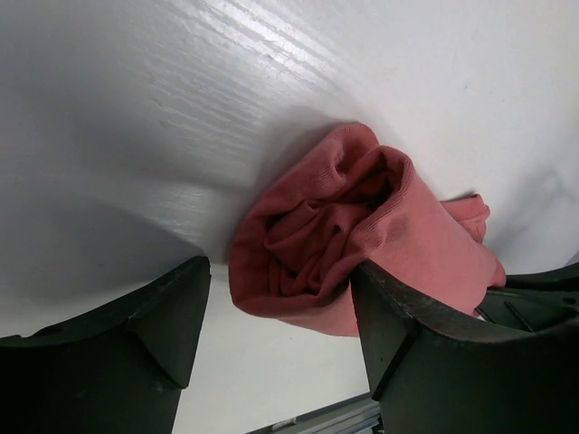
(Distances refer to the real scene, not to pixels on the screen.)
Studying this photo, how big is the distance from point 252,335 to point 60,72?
163 mm

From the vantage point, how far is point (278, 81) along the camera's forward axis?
121 millimetres

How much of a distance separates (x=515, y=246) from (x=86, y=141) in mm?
447

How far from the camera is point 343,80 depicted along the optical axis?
5.35 inches

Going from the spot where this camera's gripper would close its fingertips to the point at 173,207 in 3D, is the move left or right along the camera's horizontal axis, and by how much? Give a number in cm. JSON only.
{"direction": "left", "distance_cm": 3.7}

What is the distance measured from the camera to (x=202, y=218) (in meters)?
0.138

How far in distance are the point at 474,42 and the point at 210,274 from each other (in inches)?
6.41

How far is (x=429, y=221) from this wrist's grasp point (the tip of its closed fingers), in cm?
7.1

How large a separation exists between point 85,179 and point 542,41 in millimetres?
236

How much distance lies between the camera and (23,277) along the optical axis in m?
0.112

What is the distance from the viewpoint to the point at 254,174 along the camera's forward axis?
139 millimetres

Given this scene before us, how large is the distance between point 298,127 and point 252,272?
0.062 meters

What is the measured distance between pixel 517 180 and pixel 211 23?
28.8 cm

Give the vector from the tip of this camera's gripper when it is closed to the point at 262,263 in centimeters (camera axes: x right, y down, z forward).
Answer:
(-0.7, 0.1, 0.2)

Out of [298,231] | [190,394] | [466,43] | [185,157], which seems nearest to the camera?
[185,157]

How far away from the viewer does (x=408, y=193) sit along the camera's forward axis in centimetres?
13.7

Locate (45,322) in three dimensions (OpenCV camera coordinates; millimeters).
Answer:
(-89, 36, 126)

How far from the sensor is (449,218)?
18.6 centimetres

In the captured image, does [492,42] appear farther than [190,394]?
No

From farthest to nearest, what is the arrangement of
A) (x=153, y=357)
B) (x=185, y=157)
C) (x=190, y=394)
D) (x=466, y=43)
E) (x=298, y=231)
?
(x=190, y=394) > (x=466, y=43) > (x=298, y=231) > (x=185, y=157) > (x=153, y=357)

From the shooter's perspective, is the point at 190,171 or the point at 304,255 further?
the point at 304,255

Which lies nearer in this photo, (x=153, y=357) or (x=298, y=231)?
(x=153, y=357)

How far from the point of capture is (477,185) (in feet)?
0.840

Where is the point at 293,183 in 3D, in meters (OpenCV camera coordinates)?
(0.001, -0.015, 0.136)

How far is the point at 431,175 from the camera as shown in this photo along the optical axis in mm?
213

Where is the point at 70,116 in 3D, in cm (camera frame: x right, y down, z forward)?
(-5.9, -2.8, 9.3)

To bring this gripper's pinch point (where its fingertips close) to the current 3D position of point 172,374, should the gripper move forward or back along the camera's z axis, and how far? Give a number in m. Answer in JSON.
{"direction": "back", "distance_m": 0.042}
